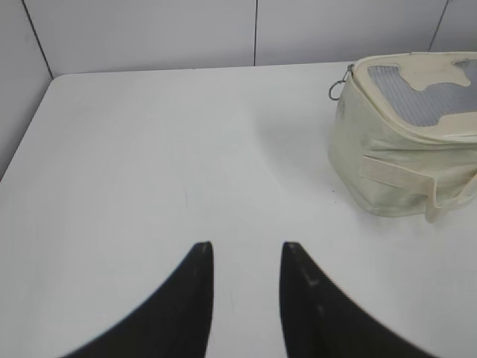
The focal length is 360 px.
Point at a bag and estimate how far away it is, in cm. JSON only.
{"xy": [406, 157], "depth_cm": 33.7}
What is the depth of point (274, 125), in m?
0.518
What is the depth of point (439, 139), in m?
0.311
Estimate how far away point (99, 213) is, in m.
0.403
